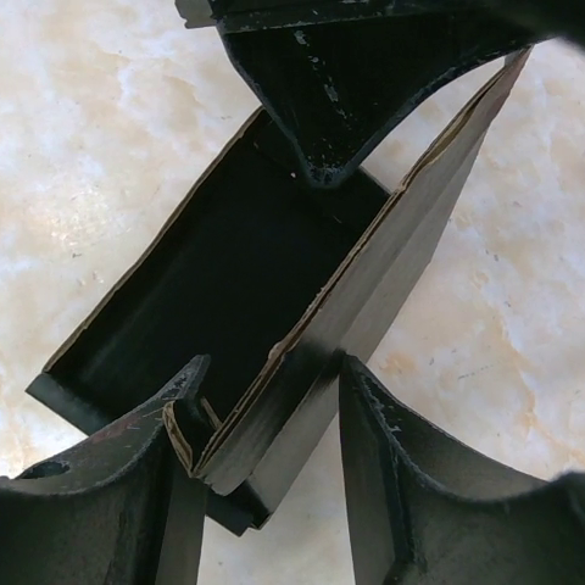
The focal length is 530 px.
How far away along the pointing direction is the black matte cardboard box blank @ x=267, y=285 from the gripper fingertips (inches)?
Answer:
It's 2.4 in.
